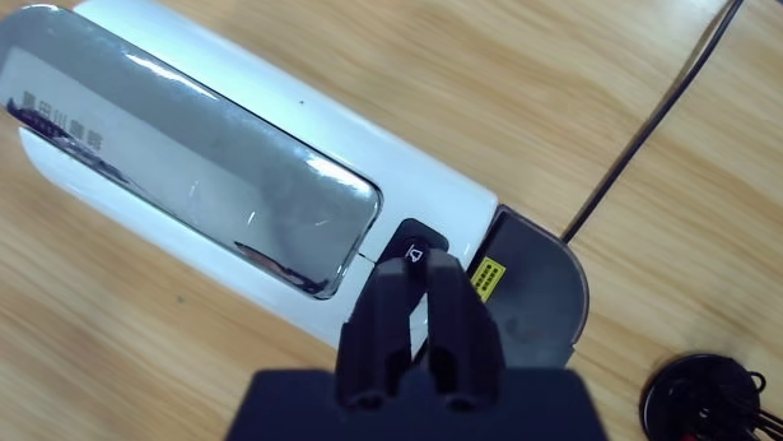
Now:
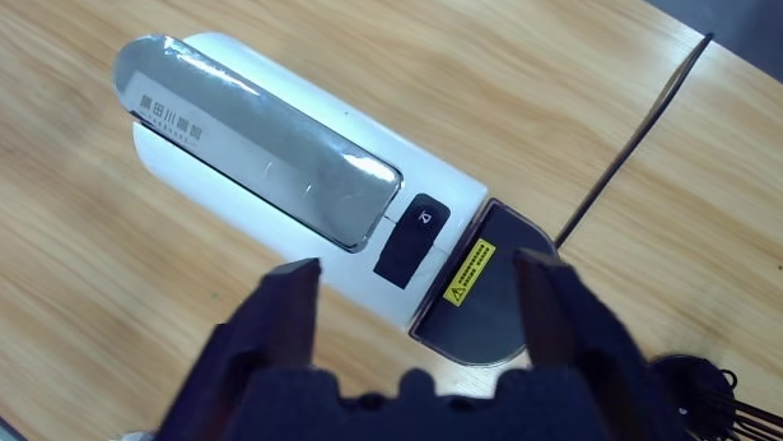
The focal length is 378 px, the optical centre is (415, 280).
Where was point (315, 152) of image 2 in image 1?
[258, 162]
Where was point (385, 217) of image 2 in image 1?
[359, 254]
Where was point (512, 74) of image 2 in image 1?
[518, 27]
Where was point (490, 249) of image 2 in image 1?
[499, 270]
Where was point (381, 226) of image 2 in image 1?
[355, 266]
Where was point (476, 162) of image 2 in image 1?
[476, 137]
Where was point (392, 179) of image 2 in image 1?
[368, 198]
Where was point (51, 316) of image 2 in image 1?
[7, 327]
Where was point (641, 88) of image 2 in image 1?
[671, 43]
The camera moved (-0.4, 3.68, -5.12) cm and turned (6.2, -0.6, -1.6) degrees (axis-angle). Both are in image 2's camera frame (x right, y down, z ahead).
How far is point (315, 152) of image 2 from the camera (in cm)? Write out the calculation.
Same point in image 1: (258, 162)
Lens distortion: small
Without the rotation = (258, 162) rotated by (-6.2, 0.6, 1.6) degrees = (270, 202)
Shift in y = 202 - 152 = 50 px
Pixels from centre = 202 - 280 = -78 px
Depth = (focal length × move down - pixels from centre × move ahead) / shift = (378 × 3.68 - (-78) × (-5.12)) / 50 = (1391.04 - 399.36) / 50 = 991.68 / 50 = 19.8 cm
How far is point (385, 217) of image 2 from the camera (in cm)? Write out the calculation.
Same point in image 1: (359, 254)
Lens distortion: small
Without the rotation = (359, 254) rotated by (-6.2, 0.6, 1.6) degrees = (363, 293)
Shift in y = 293 - 217 = 76 px
Pixels from centre = 293 - 280 = 13 px
Depth = (focal length × move down - pixels from centre × move ahead) / shift = (378 × 3.68 - 13 × (-5.12)) / 76 = (1391.04 - (-66.56)) / 76 = 1457.6 / 76 = 19.2 cm
